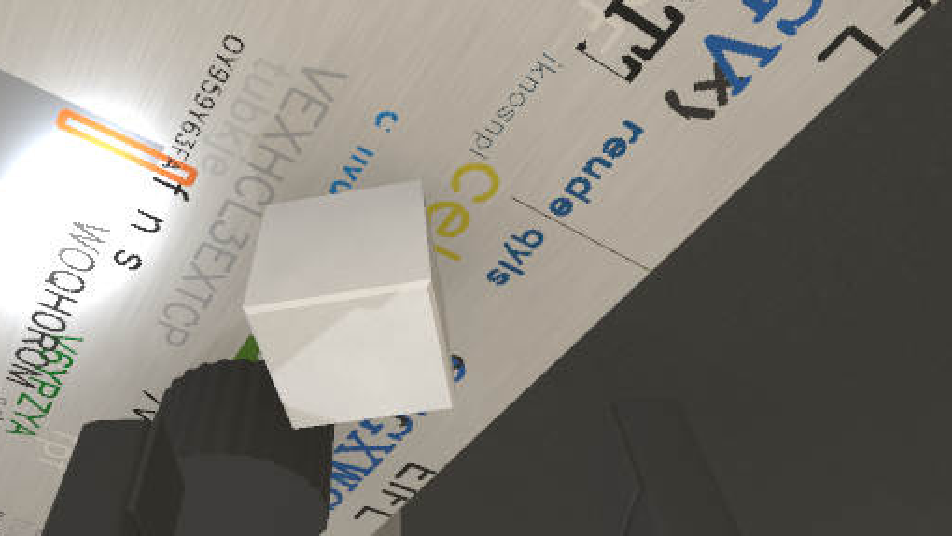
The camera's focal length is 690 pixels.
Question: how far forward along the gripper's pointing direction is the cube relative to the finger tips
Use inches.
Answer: 0.4

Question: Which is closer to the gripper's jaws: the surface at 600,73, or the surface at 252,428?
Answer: surface at 252,428

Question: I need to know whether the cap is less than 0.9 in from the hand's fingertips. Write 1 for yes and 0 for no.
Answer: 0

